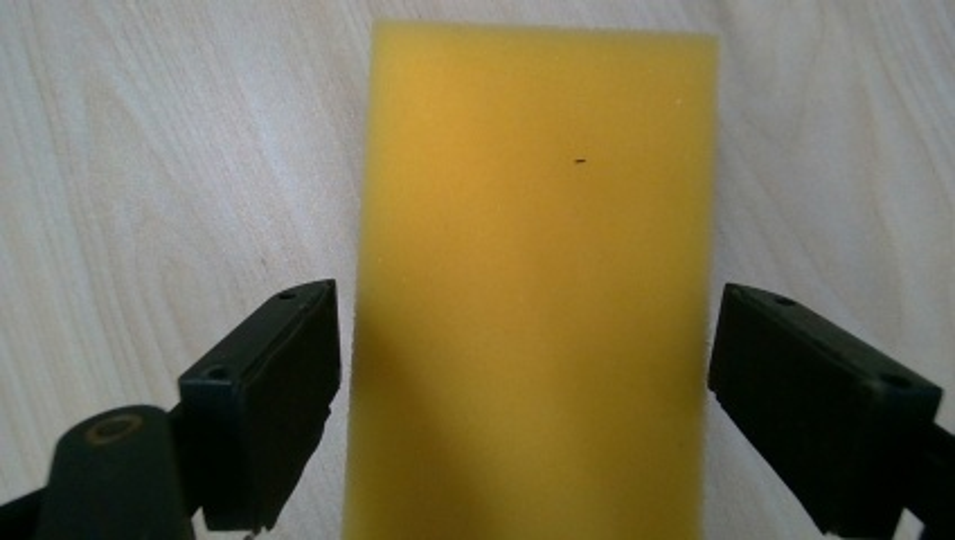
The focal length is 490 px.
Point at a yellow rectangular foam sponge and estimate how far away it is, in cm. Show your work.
Location: (525, 437)
Endpoints: (358, 280), (707, 292)
Apparent size = √((707 - 358)² + (292 - 280)²) = 349 px
True size ≈ 5.8 cm
Depth = focal length × true size / apparent size = 490 × 5.8 / 349 = 8.1 cm
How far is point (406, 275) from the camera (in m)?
0.080
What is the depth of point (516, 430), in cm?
8.0
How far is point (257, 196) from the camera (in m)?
0.131
